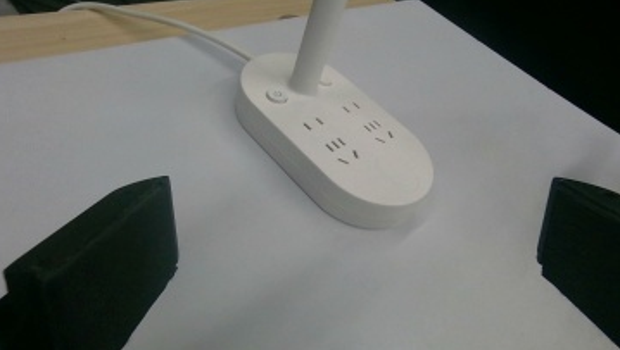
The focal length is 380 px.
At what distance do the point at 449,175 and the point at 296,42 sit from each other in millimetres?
217

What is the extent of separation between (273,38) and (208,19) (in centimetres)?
9.1

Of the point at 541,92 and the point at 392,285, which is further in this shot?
the point at 541,92

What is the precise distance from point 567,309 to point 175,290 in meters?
0.271

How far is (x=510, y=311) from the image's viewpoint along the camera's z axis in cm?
25.5

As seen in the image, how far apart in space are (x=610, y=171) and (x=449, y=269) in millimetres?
294

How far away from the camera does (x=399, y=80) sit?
1.368 ft

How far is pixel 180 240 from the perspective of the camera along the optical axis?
225 mm

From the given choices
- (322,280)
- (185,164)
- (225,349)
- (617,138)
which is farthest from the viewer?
(617,138)

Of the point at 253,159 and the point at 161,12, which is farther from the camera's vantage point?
the point at 161,12

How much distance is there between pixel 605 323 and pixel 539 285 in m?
0.240

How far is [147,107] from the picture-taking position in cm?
28.7

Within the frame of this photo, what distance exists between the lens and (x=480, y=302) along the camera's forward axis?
0.830ft

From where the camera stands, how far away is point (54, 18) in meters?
0.356

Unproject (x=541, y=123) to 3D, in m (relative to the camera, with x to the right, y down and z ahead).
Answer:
(0.282, -0.063, 0.443)

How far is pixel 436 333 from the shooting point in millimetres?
230

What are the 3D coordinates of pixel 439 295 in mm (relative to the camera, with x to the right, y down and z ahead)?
(86, 80, 248)

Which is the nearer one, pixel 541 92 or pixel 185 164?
pixel 185 164

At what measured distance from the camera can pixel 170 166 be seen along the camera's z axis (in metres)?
0.258

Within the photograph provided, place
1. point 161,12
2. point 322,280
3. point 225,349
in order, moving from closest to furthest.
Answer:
point 225,349
point 322,280
point 161,12

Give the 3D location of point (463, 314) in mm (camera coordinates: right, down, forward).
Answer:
(101, 92, 244)

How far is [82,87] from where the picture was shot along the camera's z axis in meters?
0.283

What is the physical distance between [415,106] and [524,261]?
183 mm
